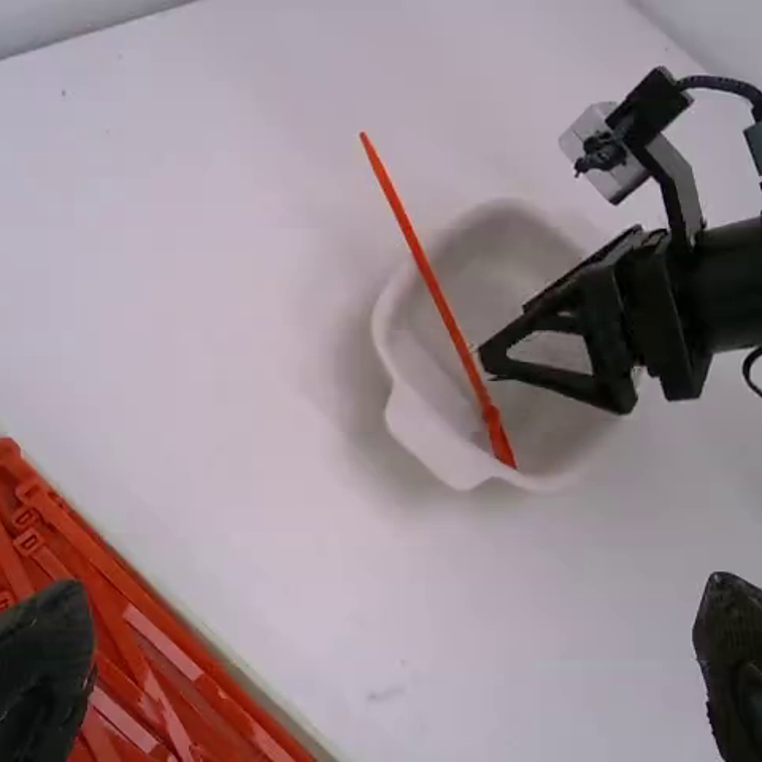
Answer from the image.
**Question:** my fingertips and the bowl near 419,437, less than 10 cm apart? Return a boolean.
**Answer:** false

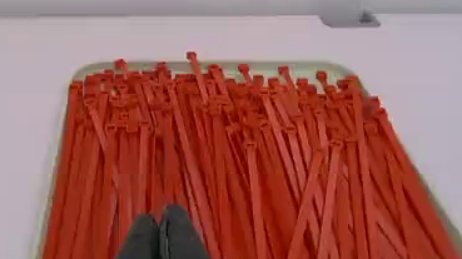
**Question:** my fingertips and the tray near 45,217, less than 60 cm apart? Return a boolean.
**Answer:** true

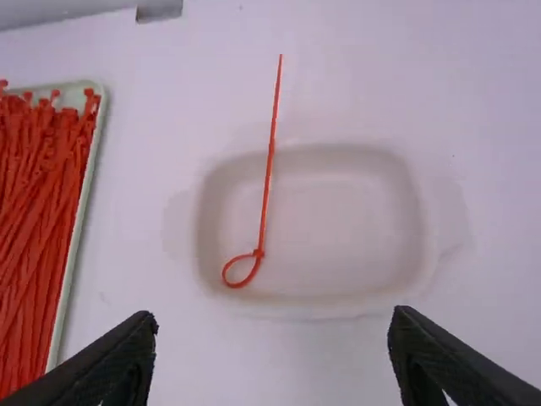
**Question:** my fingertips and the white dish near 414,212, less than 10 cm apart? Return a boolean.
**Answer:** false

